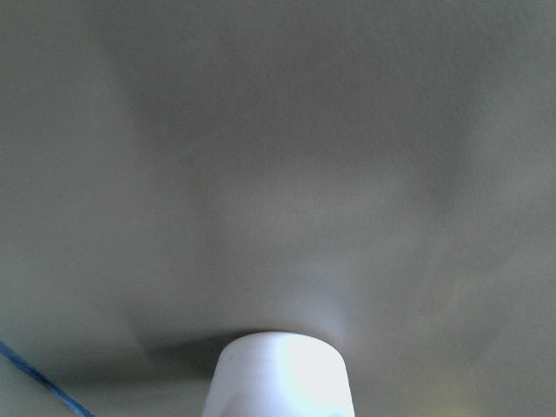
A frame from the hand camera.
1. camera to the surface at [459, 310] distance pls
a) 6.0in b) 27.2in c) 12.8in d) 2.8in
a
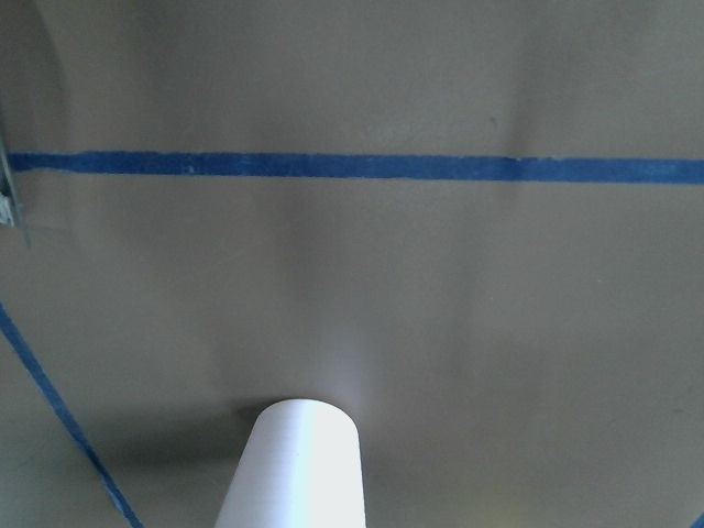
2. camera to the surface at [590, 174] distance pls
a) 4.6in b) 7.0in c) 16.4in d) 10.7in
b
